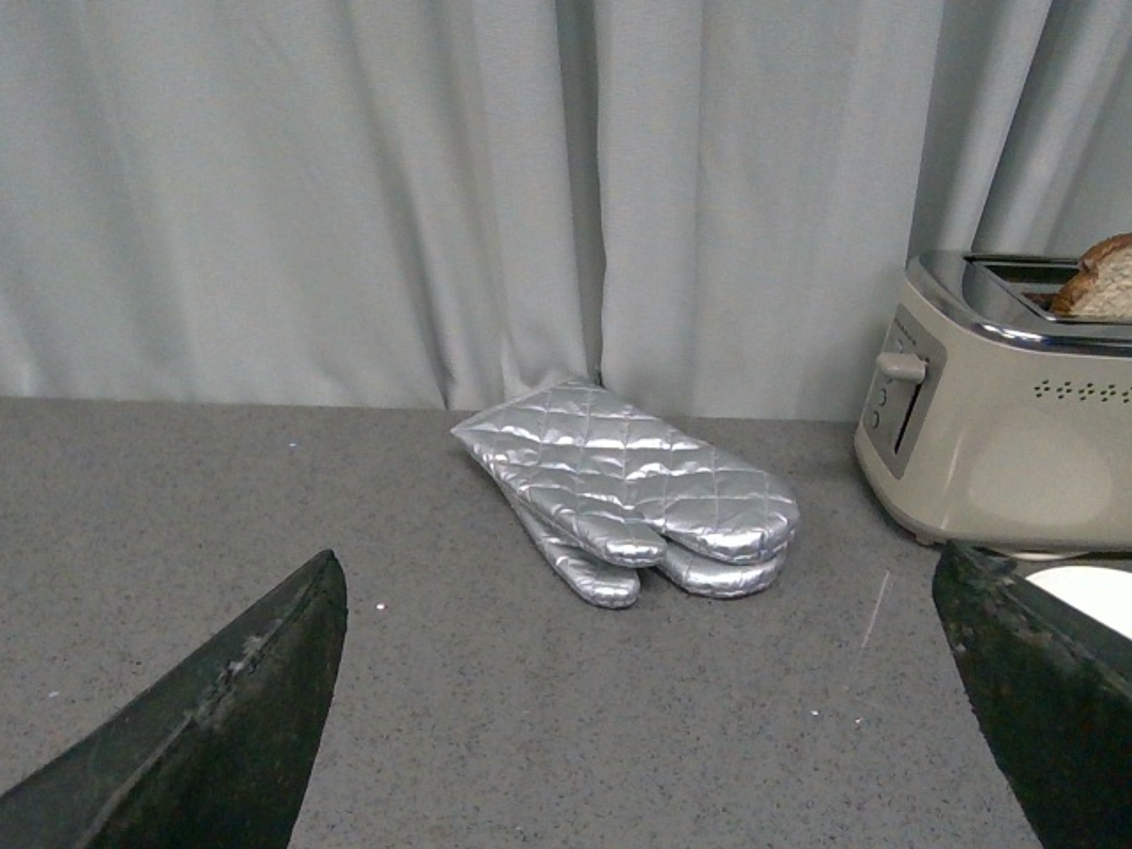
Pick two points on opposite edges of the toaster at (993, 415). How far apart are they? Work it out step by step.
Real size ≈ 22.6 cm
Edges: (993, 255), (993, 547)
Size in the image = 547 - 255 = 292 px
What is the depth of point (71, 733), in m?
0.390
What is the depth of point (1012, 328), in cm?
44.1
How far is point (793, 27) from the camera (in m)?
0.514
